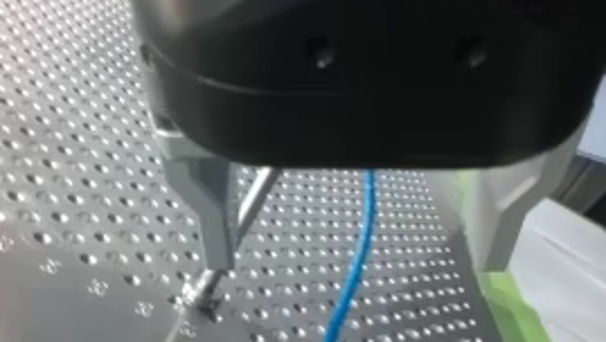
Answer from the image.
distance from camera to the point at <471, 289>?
It's 47.9 centimeters away.
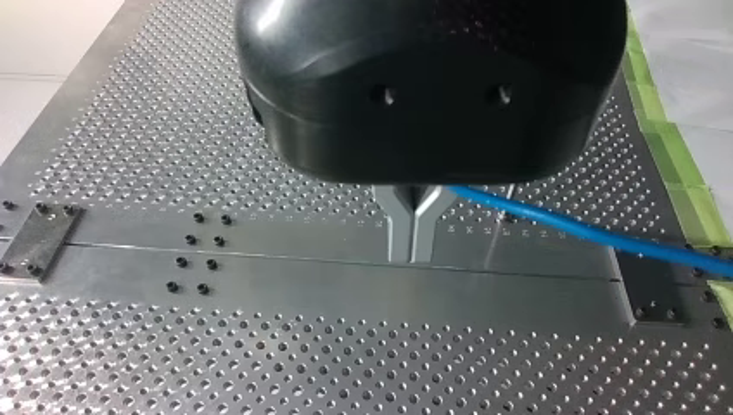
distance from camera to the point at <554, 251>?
It's 55.8 centimeters away.
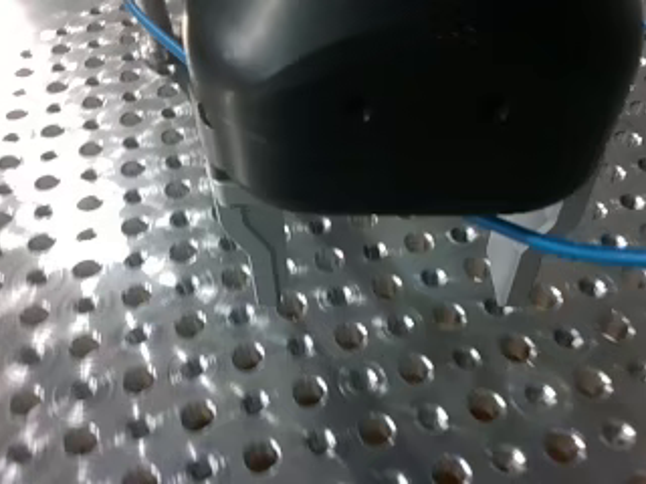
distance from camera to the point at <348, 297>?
It's 17.8 centimeters away.
